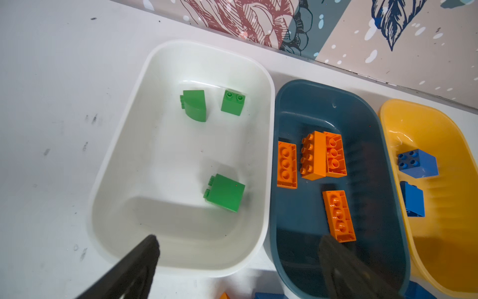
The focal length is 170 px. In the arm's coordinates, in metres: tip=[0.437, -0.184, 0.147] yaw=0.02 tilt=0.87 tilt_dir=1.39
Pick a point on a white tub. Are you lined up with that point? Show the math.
White tub: pixel (168, 160)
Where the gripper would land, going straight down: (213, 229)
Error right in the picture: about -0.065 m
Error up in the picture: about 0.081 m
Picture right, in the arm's axes = (cos(yaw), sin(yaw)) = (cos(0.02), sin(0.02)) = (1.000, 0.020)
Picture up, in the arm's axes = (-sin(yaw), cos(yaw)) = (-0.020, 1.000)
Move = error right * picture right + error up * picture up = -0.065 * (1.000, 0.020) + 0.081 * (-0.020, 1.000) = (-0.067, 0.080) m
New position = tip + move = (0.437, -0.184) + (-0.067, 0.080) = (0.370, -0.104) m
Length of the move = sqrt((-0.067)^2 + 0.080^2) = 0.104 m
Lined up (within 0.02 m)? 0.104 >= 0.02, so no
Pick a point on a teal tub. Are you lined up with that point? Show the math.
Teal tub: pixel (367, 212)
Where the gripper would land, going straight down: (213, 229)
Error right in the picture: about 0.209 m
Error up in the picture: about 0.017 m
Picture right, in the arm's axes = (cos(yaw), sin(yaw)) = (cos(0.02), sin(0.02)) = (1.000, 0.020)
Picture up, in the arm's axes = (-sin(yaw), cos(yaw)) = (-0.020, 1.000)
Move = error right * picture right + error up * picture up = 0.209 * (1.000, 0.020) + 0.017 * (-0.020, 1.000) = (0.209, 0.021) m
New position = tip + move = (0.437, -0.184) + (0.209, 0.021) = (0.646, -0.163) m
Length of the move = sqrt(0.209^2 + 0.021^2) = 0.210 m
Lined up (within 0.02 m)? 0.210 >= 0.02, so no
